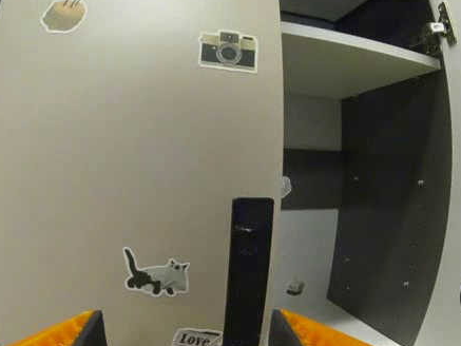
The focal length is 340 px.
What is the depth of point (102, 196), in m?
0.250
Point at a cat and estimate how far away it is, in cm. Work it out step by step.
Location: (156, 275)
Opposite edges: (127, 268), (188, 283)
Span in the image = √((188 − 127)² + (283 − 268)²) = 63 px
Real span ≈ 5.1 cm
Distance from the camera = focal length × real span / span in the image = 340 × 5.1 / 63 = 27.5 cm
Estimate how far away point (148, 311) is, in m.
0.256
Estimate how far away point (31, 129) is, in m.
0.241
